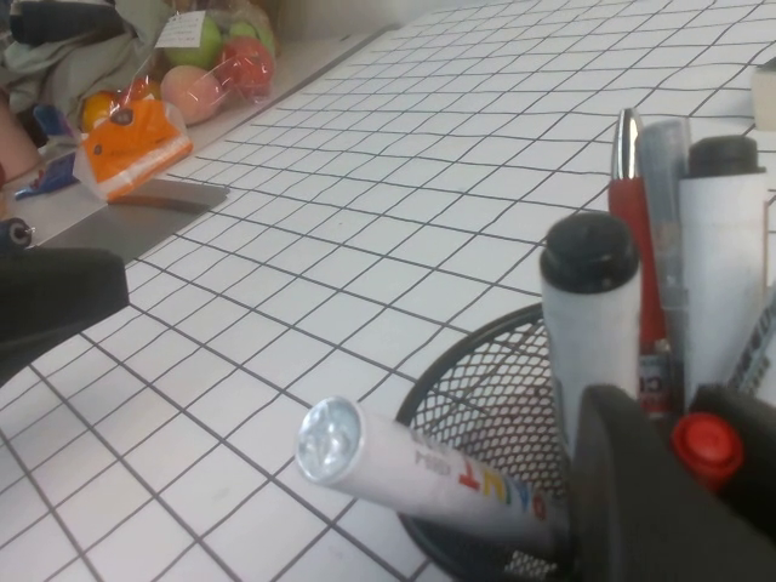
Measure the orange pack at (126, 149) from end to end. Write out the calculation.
Real size ≈ 13.1 cm
Opposite edges: (80, 180), (178, 115)
Size in pixels = √((178 - 80)² + (180 - 115)²) = 118 px
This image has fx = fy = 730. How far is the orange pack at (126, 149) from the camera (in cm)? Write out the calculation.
Distance = focal length · real size / size in pixels = 730 · 13.1 / 118 = 81.0 cm
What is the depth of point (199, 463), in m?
0.358
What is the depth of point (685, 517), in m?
0.070
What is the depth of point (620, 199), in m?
0.171
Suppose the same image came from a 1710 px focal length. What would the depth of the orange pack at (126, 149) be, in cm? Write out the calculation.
Distance = focal length · real size / size in pixels = 1710 · 13.1 / 118 = 189.8 cm
